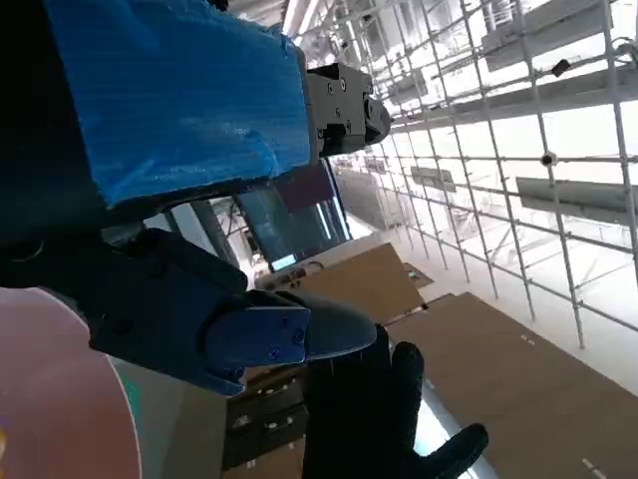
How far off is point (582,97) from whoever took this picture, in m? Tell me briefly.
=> The distance from the camera to point (582,97) is 2.356 m.
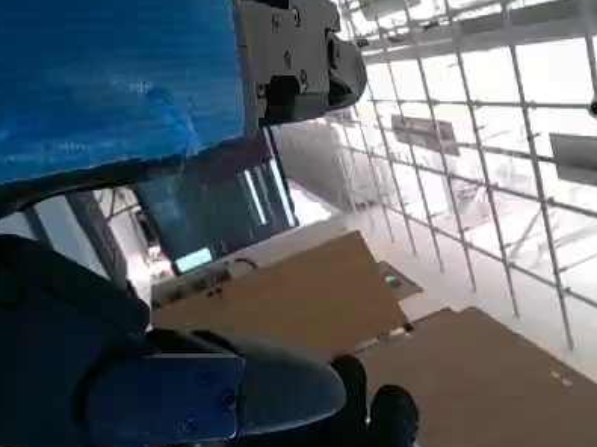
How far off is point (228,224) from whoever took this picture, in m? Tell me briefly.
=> The distance from the camera to point (228,224) is 1.409 m.
